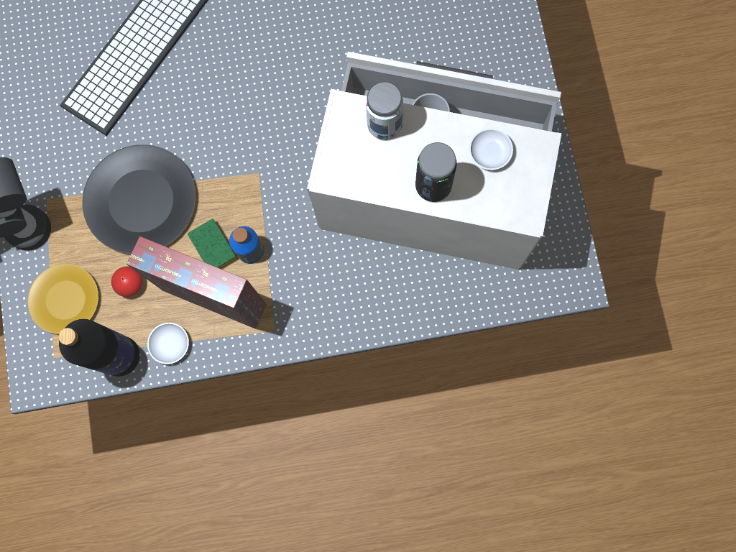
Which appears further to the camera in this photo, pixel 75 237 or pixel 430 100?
pixel 75 237

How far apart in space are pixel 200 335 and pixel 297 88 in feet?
1.96

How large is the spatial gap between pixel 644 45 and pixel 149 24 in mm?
1504

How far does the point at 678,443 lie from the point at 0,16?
81.27 inches

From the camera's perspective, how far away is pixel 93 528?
2425 mm

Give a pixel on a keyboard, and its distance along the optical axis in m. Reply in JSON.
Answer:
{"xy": [129, 61], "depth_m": 1.999}

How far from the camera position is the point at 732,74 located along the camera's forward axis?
2647 millimetres

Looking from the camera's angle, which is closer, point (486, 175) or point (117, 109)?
point (486, 175)

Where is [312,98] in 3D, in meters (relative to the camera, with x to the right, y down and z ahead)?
(-0.126, -0.402, 1.987)

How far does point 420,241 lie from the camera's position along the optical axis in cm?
183.5

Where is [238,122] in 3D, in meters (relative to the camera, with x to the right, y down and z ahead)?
(-0.293, -0.347, 1.980)

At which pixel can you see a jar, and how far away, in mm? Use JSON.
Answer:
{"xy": [435, 172], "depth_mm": 1496}

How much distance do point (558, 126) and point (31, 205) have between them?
1175 millimetres

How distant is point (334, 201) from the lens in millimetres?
1681

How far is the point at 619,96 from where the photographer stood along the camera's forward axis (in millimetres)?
2642

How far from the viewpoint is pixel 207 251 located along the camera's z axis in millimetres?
1891

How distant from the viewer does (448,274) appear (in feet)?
6.22

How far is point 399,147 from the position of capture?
5.446 feet
